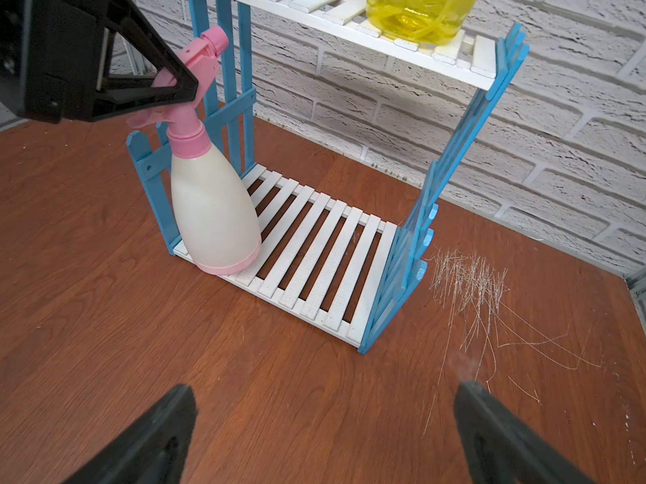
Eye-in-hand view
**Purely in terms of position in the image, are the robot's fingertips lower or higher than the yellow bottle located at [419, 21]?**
Lower

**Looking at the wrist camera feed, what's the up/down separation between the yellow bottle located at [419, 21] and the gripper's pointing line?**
Up: 0.136 m

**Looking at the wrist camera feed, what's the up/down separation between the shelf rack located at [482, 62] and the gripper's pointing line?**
Up: 0.109 m

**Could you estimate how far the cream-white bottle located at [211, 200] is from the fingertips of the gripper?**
About 0.243 m

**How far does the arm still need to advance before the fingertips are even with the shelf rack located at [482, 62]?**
About 0.202 m

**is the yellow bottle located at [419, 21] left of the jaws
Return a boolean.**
False

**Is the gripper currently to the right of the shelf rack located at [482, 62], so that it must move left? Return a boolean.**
False

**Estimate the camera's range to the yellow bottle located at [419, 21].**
About 0.221 m

